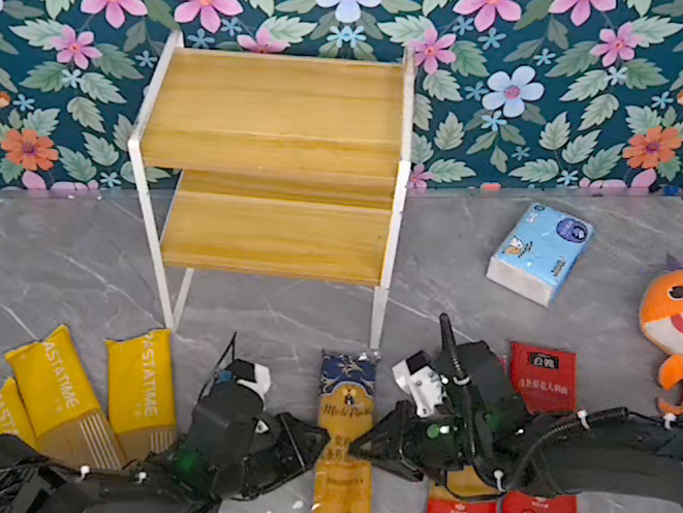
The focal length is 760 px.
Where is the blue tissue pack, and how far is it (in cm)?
(544, 249), 108.8 cm
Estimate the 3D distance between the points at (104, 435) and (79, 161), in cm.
48.9
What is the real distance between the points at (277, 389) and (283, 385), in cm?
1.1
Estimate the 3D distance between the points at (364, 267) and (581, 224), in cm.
38.5
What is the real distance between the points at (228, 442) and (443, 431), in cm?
23.7
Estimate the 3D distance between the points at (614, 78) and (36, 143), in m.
0.883
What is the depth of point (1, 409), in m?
0.969
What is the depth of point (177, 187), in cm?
102.2
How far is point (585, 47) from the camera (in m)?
1.061
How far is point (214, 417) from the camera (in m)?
0.718
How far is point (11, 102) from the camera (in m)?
1.136
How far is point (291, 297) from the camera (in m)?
1.105
